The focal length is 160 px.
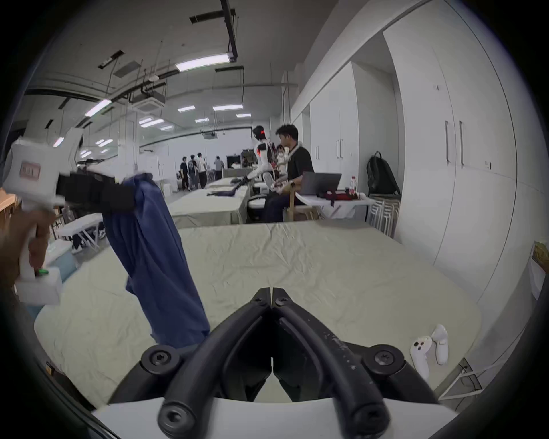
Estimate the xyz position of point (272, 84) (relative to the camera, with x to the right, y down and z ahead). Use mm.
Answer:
(-82, -5263, 4844)

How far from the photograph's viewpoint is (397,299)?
41.1 cm

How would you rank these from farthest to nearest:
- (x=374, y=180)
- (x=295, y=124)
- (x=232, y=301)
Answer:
(x=295, y=124) → (x=374, y=180) → (x=232, y=301)

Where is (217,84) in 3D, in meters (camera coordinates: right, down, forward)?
(-2.369, -5.600, 4.841)

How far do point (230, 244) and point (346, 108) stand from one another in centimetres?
207.8

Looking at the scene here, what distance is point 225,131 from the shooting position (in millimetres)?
6736

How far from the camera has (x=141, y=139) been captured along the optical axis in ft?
19.192

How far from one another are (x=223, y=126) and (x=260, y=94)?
231.6 centimetres

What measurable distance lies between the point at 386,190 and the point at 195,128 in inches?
318.12

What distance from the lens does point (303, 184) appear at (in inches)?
47.50

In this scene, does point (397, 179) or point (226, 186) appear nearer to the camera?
point (397, 179)

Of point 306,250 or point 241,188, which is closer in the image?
point 306,250

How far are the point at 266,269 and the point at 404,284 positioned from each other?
568mm

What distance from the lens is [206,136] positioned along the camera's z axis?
6557 mm

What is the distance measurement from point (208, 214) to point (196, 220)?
5.85 inches

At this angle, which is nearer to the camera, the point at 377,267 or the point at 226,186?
the point at 377,267

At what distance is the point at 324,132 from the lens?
94.95 inches

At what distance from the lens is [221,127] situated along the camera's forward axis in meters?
6.691

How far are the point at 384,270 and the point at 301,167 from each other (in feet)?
4.219

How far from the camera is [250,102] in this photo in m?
6.279

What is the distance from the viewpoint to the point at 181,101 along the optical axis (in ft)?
16.618

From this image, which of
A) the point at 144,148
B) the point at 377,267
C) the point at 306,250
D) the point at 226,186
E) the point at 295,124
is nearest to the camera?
the point at 377,267

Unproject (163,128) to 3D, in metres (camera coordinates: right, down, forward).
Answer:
(-5.521, -4.543, 5.926)
